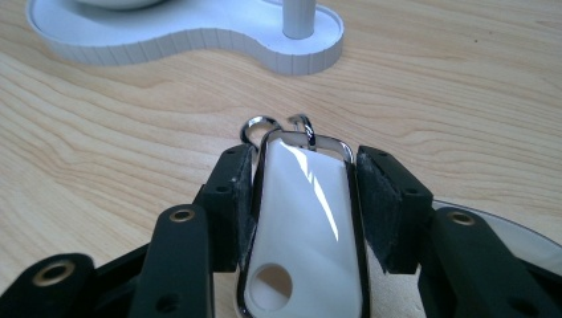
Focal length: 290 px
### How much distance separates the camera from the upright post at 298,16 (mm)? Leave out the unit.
170

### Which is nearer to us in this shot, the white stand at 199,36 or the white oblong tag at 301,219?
white oblong tag

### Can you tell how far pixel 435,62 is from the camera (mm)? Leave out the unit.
183

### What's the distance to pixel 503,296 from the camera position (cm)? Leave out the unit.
4.5

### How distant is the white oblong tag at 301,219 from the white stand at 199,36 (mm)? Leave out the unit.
163

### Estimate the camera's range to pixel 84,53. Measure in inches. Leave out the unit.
7.6

